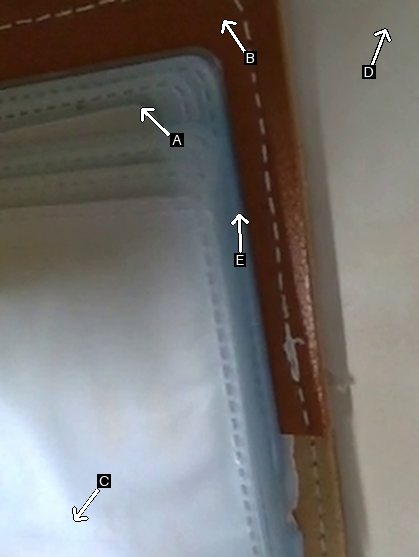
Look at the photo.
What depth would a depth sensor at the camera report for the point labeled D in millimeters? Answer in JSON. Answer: {"value_mm": 67}
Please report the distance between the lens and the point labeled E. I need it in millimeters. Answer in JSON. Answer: {"value_mm": 76}
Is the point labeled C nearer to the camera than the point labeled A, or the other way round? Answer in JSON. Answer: {"value": "point labeled A"}
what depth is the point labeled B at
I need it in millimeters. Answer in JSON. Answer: {"value_mm": 71}
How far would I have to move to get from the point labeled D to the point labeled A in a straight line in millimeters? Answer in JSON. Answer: {"value_mm": 26}
